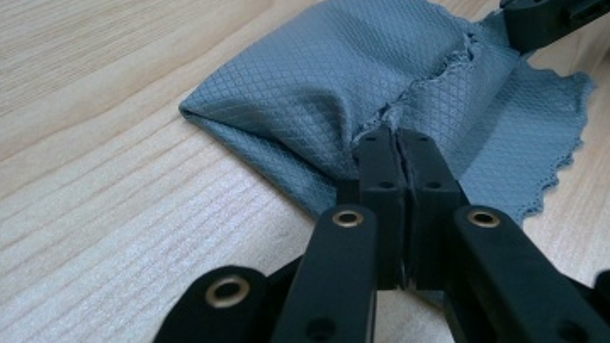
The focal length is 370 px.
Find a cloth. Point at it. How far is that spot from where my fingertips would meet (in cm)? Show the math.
Where the fingertips would meet: pixel (388, 164), depth ≈ 11.4 cm
Cloth: pixel (376, 60), depth ≈ 12.2 cm
Ahead = object depth - fingertip depth = 12.2 - 11.4 = 0.8 cm
Right of the fingertips ≈ -0.3 cm
Down from the fingertips ≈ -3.4 cm
Straight-line distance = √(ahead² + right² + down²) = √(0.8² + (-0.3)² + (-3.4)²) = 3.5 cm
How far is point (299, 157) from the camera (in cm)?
10.8
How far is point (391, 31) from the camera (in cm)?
12.8
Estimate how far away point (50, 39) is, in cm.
14.3
